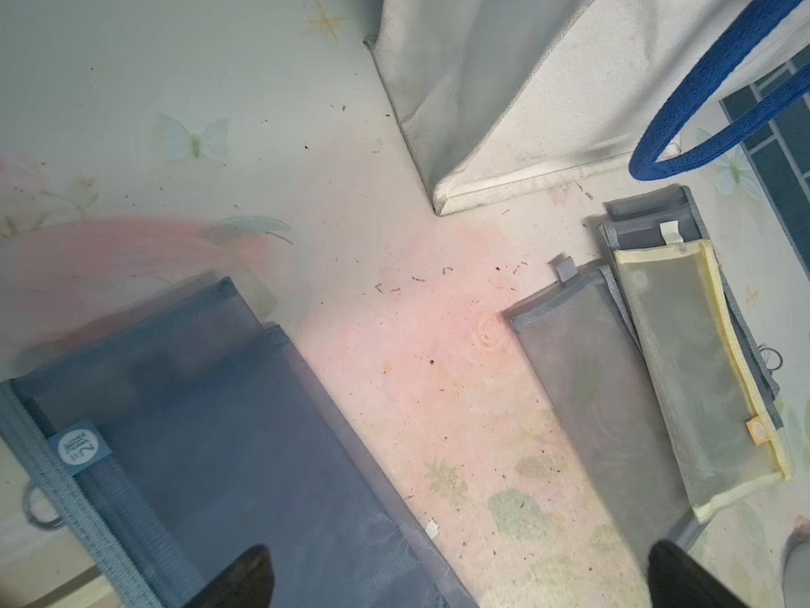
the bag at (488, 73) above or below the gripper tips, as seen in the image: above
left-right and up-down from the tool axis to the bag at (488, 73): right: 0.7 in, then up: 4.5 in
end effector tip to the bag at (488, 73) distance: 9.8 in
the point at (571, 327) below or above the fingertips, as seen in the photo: above
